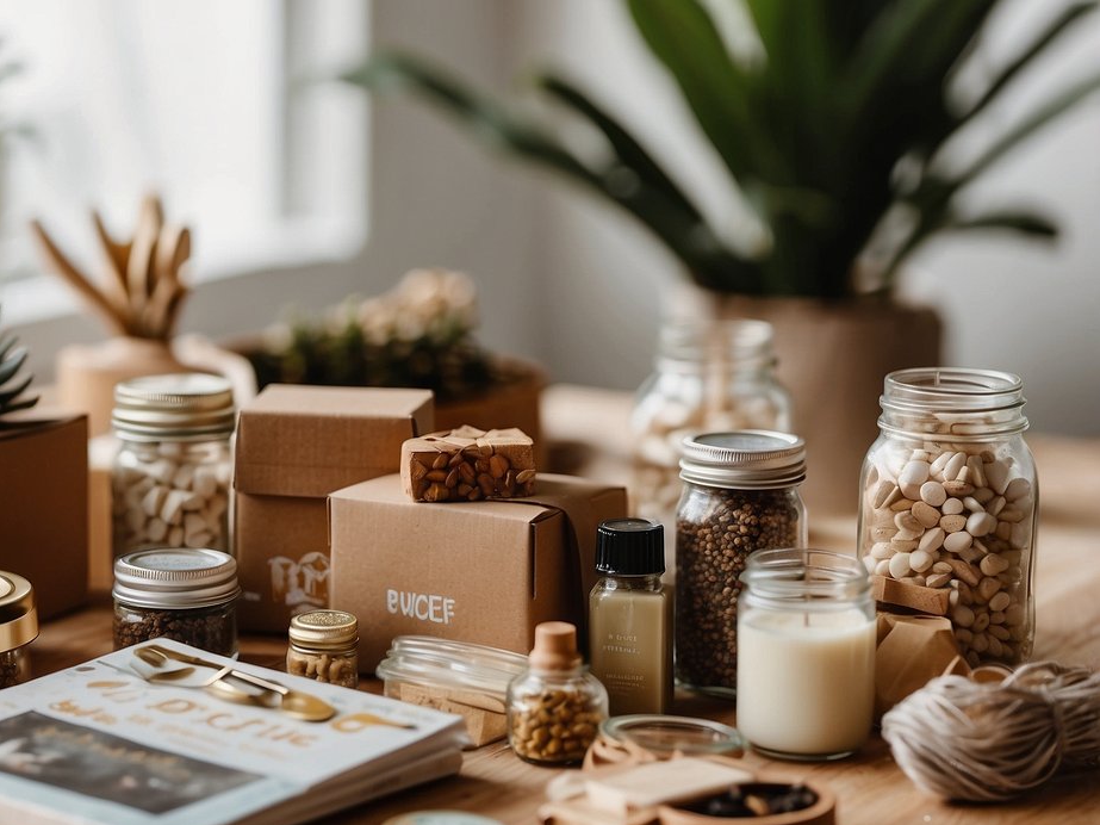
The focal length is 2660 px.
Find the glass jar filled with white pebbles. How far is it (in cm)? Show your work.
Pixel: (957, 502)
Opposite edges: (928, 368), (989, 661)
Size in the image = √((989 - 928)² + (661 - 368)²) = 299 px
True size ≈ 12.6 cm
Depth = focal length × true size / size in the image = 2660 × 12.6 / 299 = 112.1 cm
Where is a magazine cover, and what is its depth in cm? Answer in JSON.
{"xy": [155, 756], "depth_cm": 101.9}
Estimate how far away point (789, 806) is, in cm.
97.8
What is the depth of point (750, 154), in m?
1.610
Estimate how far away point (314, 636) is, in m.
1.121
